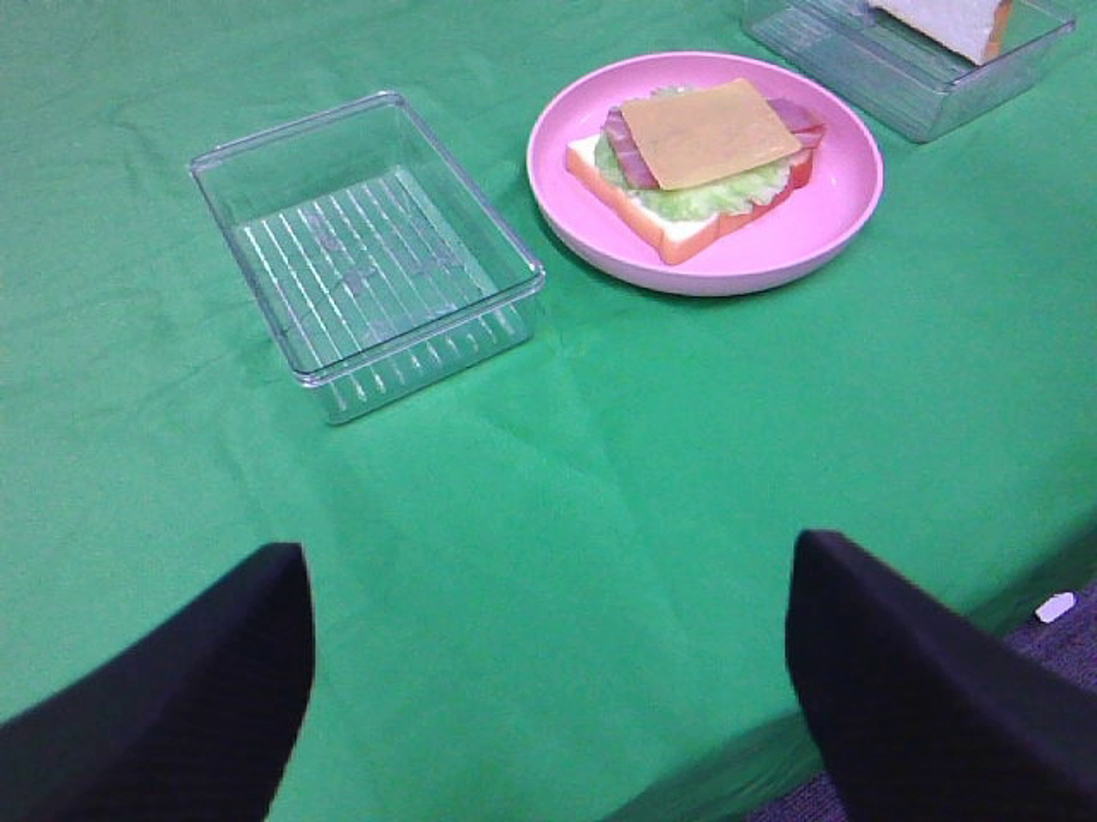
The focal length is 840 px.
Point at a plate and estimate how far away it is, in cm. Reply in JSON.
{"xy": [785, 244], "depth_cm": 49.6}
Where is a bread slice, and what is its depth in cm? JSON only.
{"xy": [969, 26], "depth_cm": 60.0}
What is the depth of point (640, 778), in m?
0.33
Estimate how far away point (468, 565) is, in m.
0.38
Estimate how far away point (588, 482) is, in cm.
40.7
